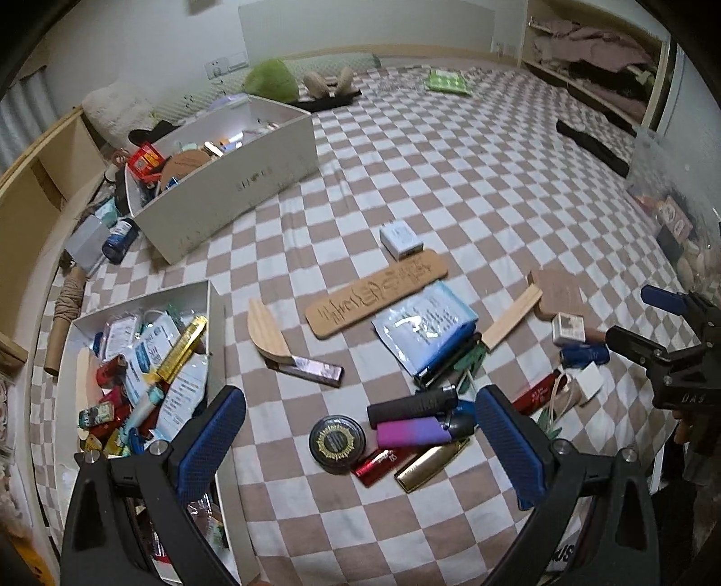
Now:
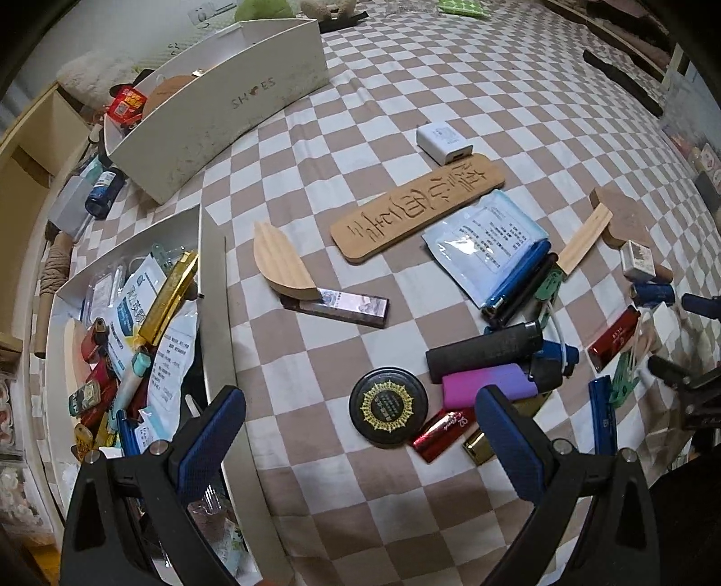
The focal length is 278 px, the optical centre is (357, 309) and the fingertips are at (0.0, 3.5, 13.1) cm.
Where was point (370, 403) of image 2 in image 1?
[323, 438]
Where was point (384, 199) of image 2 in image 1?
[348, 290]
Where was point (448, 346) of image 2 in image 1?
[384, 403]
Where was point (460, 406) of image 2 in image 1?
[391, 446]
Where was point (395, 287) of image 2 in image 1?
[349, 358]
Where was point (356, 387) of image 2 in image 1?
[315, 427]
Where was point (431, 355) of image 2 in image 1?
[370, 408]
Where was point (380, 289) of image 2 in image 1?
[338, 359]
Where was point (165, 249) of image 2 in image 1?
[178, 310]
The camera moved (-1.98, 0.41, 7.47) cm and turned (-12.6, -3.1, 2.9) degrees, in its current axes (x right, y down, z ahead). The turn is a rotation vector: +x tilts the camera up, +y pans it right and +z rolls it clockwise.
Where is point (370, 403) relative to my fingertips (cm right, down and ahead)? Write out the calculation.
Same point in image 1: (323, 438)
Lens distortion: too large to triangulate
Estimated depth ≈ 16.1 cm
Right of the camera ≈ 0.7 cm
Down from the camera ≈ 5.7 cm
Offset = (right, down, depth) − fingertips = (0.7, 5.7, 16.1) − (0.0, 3.5, 13.1) = (0.7, 2.2, 3.0) cm
Between the fingers? no
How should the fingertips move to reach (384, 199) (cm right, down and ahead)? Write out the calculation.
Same point in image 1: (348, 290)
Lens distortion: too large to triangulate
Estimated depth ≈ 21.5 cm
Right of the camera ≈ 2.2 cm
Down from the camera ≈ -9.0 cm
Offset = (right, down, depth) − fingertips = (2.2, -9.0, 21.5) − (0.0, 3.5, 13.1) = (2.2, -12.5, 8.4) cm
Between the fingers? no
